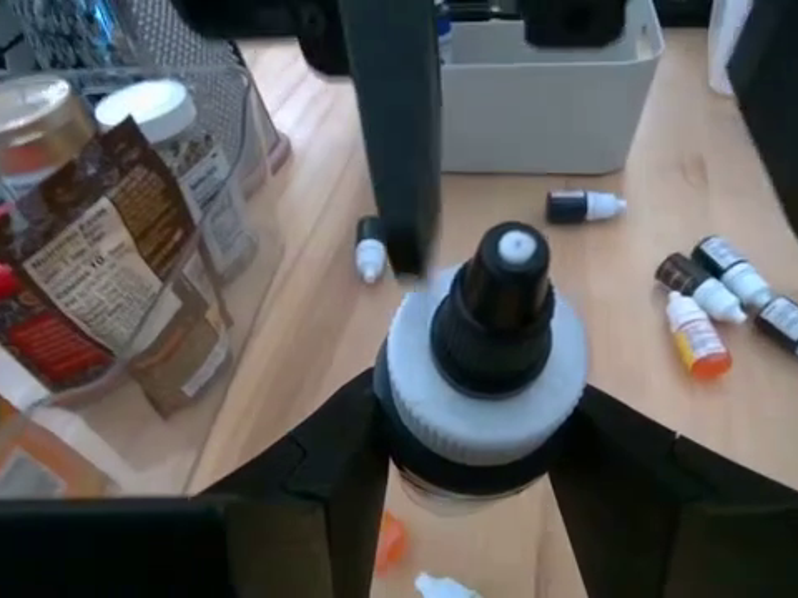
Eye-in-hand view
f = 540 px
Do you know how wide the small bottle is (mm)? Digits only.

19

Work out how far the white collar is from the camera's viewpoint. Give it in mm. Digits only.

79

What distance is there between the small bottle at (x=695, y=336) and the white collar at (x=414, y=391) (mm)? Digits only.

214

